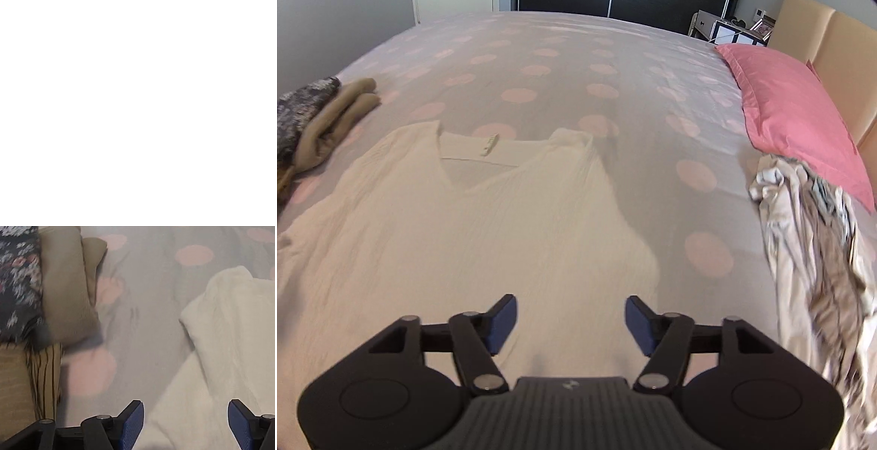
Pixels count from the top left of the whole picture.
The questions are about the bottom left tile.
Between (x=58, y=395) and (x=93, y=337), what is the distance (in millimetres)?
108

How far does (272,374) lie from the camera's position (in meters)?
0.305

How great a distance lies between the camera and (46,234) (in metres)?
0.435

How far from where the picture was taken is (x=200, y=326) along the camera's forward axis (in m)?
0.363

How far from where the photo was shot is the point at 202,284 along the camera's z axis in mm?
421

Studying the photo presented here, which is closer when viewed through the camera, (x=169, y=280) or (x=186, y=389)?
(x=186, y=389)

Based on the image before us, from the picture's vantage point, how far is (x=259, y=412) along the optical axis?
0.274 m

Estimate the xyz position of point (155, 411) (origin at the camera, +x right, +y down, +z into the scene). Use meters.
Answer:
(0.019, 0.084, 0.290)

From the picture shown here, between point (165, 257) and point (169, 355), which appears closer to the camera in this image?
point (169, 355)

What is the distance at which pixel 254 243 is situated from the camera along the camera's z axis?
1.666ft

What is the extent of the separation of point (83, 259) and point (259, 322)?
290 millimetres

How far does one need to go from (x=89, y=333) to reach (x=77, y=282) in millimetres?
70

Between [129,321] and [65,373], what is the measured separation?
4.62 inches

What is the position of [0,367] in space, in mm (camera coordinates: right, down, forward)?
(-149, 29, 251)

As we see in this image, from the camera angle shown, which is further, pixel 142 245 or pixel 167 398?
pixel 142 245

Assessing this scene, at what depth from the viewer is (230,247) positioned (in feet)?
1.622

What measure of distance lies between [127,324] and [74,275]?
0.102 meters

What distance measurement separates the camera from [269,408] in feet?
0.904

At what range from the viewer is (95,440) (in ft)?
0.286

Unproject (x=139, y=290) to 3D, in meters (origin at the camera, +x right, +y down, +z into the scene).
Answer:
(0.003, -0.077, 0.418)

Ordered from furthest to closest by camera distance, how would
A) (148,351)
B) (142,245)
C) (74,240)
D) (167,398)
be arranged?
(142,245) → (74,240) → (148,351) → (167,398)

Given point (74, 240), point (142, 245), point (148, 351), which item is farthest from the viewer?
point (142, 245)

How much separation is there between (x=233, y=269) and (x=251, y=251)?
0.095m
